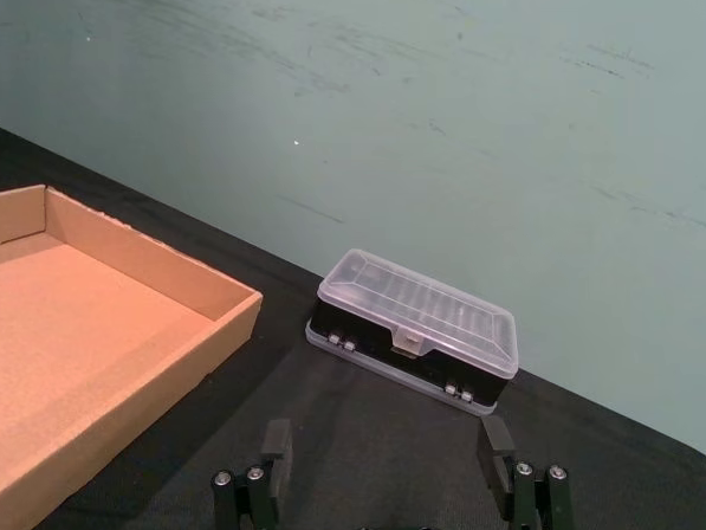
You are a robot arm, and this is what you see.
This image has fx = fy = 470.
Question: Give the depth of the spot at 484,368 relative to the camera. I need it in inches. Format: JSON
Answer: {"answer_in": 12.9}

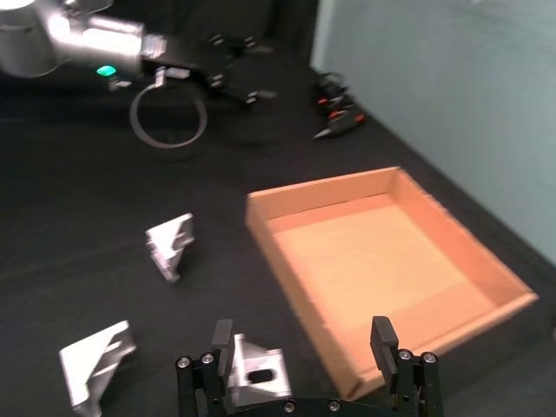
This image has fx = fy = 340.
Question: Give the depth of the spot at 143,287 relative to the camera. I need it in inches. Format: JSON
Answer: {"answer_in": 11.6}

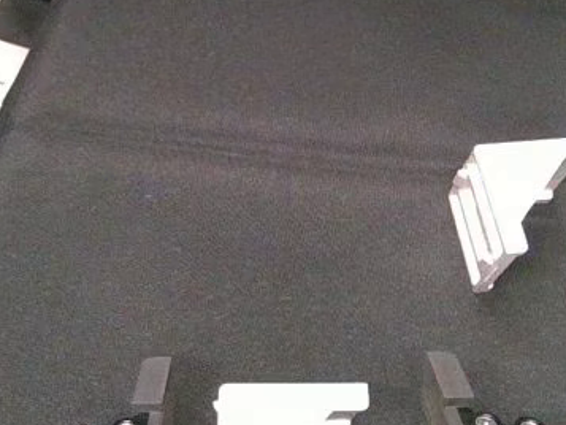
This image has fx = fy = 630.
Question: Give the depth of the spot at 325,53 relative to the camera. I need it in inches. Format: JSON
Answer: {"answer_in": 10.4}

